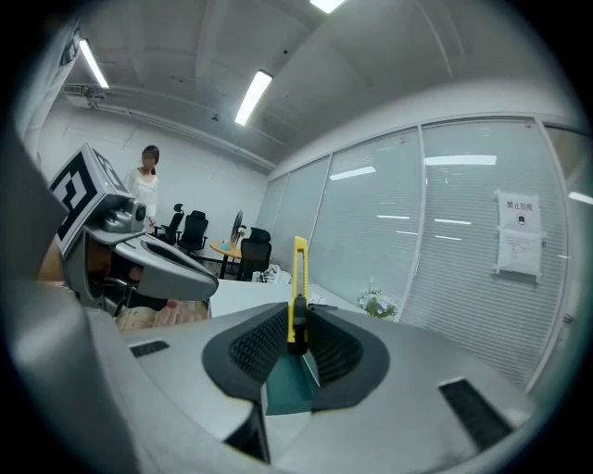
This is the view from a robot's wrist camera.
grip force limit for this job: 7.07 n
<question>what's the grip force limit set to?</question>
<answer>it's set to 7.07 n.</answer>
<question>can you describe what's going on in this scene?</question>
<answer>a gripper is holding a yellow and black tool upright in a room with a row of glass panels and blinds along one side. a person in a white top stands in the background on the left, near some black office chairs and a table. another gripper-like device with a black and white marker on it is also in view on the left.</answer>
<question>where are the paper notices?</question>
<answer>they're stuck on the glass panel on the right side, one above the other.</answer>
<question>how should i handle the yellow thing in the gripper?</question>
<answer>keep a steady grip on it and treat it as if it could have a sharp blade.</answer>
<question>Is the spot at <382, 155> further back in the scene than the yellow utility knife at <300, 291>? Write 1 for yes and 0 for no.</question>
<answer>1</answer>
